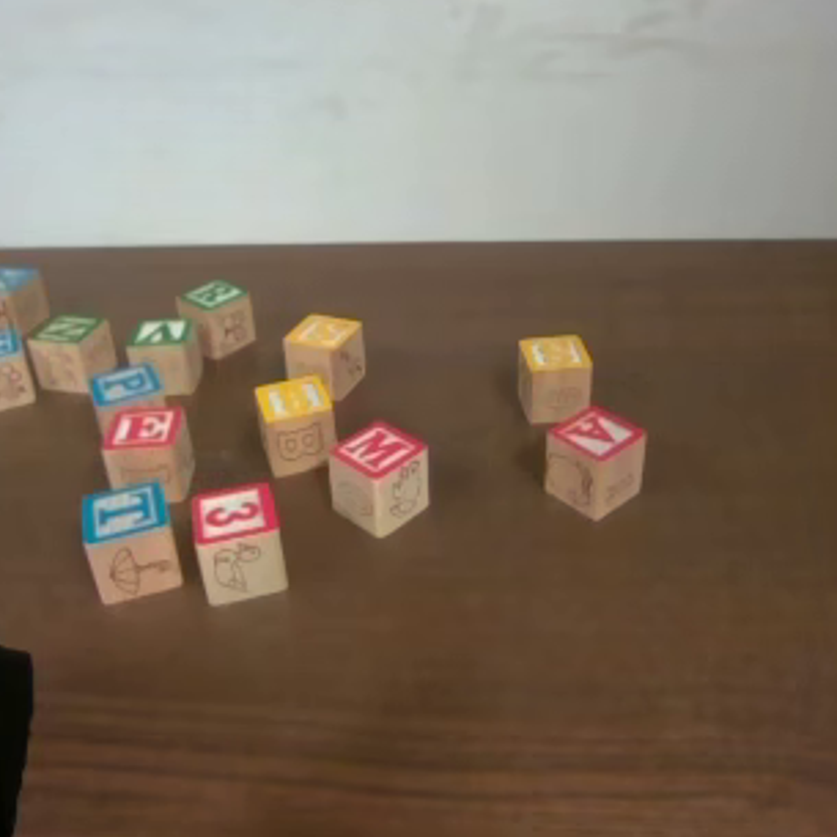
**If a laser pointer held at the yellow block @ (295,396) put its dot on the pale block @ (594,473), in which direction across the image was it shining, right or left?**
right

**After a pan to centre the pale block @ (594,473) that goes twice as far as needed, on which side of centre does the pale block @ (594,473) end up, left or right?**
left

